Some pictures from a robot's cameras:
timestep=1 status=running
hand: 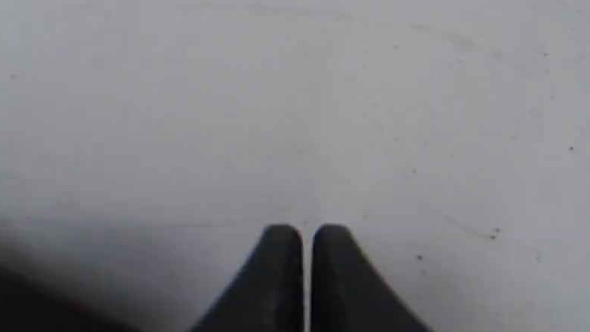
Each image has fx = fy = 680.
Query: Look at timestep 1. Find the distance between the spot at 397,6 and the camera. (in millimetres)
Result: 133mm.
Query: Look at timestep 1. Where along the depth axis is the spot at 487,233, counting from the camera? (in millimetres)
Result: 139mm.
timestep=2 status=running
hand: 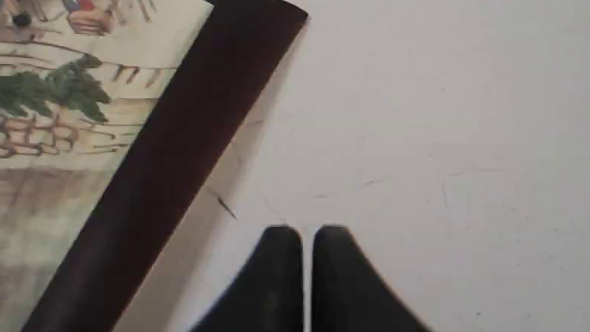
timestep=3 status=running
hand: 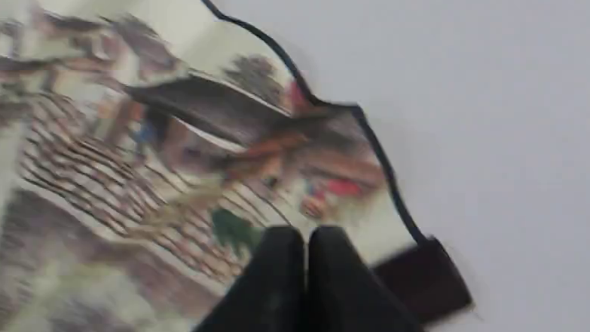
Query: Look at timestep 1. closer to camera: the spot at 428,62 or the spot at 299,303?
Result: The spot at 299,303.
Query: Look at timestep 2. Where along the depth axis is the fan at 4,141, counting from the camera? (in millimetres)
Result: 211mm.
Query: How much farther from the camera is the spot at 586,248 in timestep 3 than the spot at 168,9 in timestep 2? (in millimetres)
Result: 42mm.
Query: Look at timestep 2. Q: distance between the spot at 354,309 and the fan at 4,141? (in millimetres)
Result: 158mm.
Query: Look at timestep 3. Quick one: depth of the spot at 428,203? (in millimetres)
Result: 273mm.
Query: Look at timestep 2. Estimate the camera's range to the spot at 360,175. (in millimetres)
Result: 191mm.
